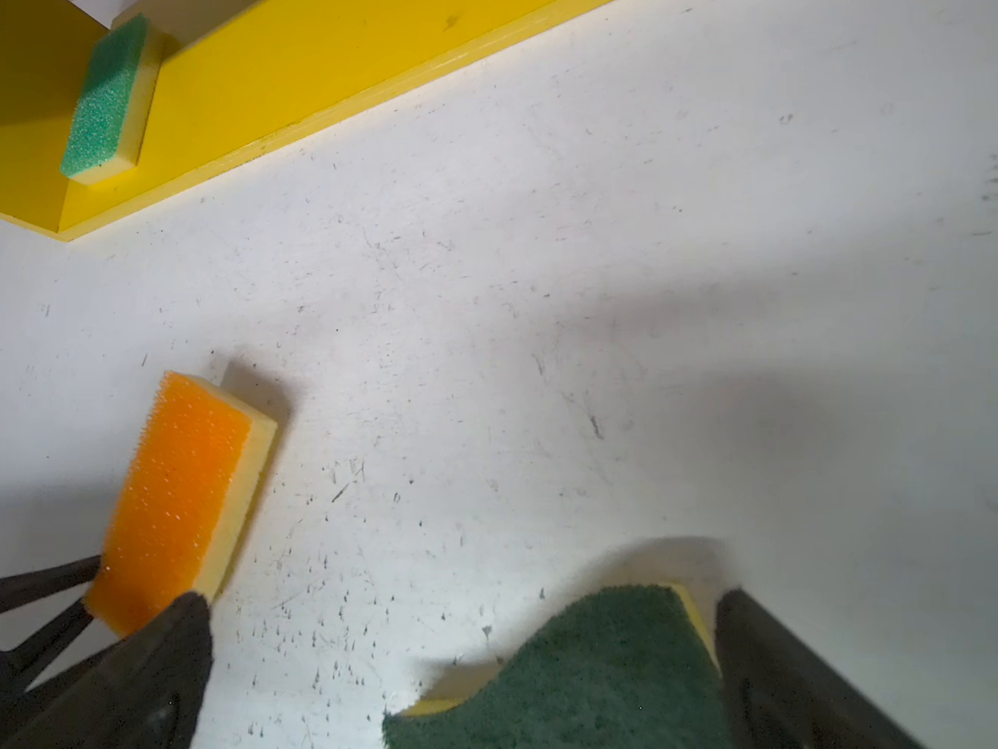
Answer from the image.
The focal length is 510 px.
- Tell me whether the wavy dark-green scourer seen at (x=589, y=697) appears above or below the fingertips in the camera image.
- below
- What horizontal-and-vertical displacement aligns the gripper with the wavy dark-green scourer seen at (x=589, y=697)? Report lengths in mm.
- 37 millimeters to the right, 69 millimeters down
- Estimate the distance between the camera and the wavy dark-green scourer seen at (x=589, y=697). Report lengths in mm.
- 147 millimeters
